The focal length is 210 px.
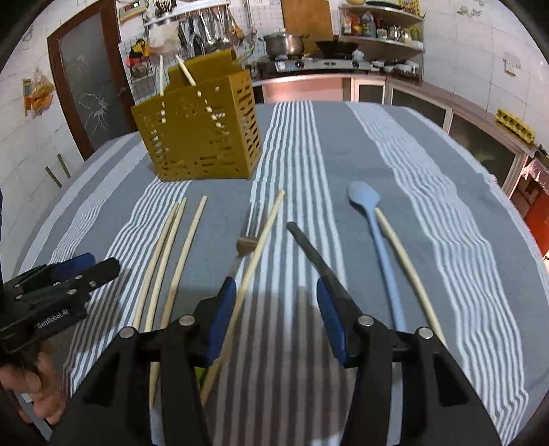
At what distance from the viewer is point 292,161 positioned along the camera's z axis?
0.268 meters

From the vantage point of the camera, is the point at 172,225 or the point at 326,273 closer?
the point at 326,273

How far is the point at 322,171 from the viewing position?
24.6 centimetres

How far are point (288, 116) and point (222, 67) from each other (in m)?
0.200

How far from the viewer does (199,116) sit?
0.205 m

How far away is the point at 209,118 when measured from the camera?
206 millimetres

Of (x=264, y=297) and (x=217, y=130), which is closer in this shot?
(x=264, y=297)

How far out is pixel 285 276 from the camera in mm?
159

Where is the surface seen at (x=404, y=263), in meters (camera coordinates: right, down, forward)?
(0.105, 0.030, 0.146)

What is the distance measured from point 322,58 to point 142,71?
112.9cm

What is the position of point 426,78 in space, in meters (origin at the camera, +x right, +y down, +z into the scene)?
(1.287, -1.253, 1.100)

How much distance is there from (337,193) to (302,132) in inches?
6.74

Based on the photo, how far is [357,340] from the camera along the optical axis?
67mm

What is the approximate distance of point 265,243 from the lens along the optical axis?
18.3 centimetres

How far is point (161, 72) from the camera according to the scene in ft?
0.747

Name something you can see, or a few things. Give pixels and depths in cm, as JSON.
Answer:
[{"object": "chopstick", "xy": [264, 233], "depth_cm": 18.8}, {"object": "blue spatula", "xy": [370, 220], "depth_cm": 18.2}, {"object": "yellow utensil holder", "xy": [202, 137], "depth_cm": 22.5}]

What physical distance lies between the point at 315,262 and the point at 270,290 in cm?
4.2
